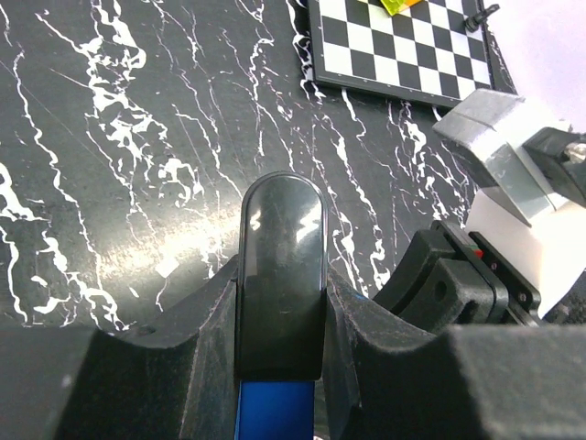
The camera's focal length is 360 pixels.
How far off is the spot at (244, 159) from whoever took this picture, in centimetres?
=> 36.4
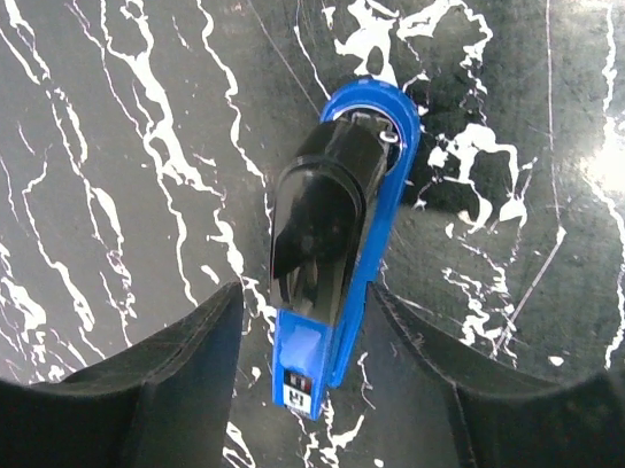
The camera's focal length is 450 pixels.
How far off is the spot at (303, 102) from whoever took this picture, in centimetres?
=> 17.5
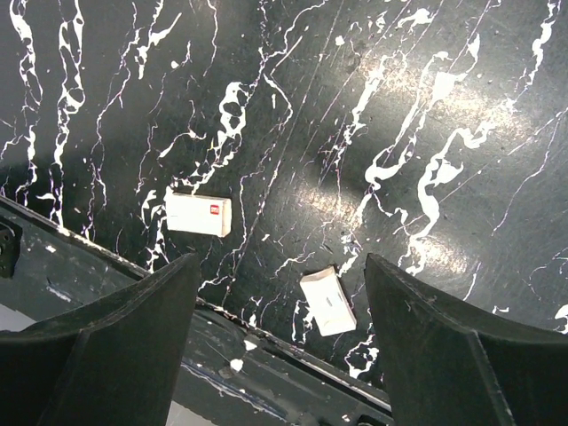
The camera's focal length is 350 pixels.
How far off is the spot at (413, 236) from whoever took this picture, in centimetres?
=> 27.5
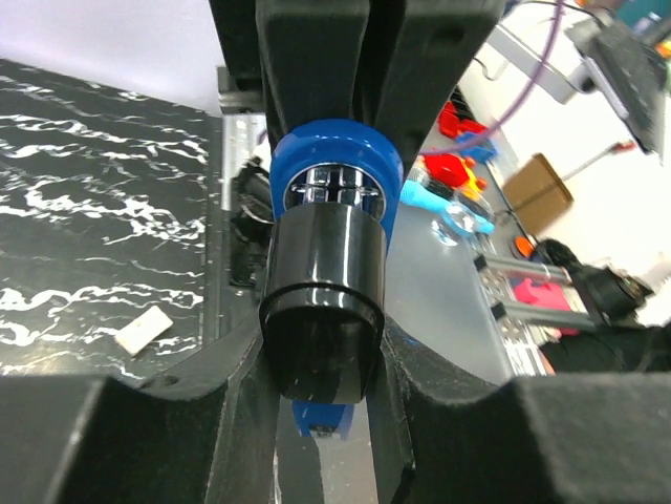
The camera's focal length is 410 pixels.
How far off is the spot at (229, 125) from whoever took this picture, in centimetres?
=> 73.5
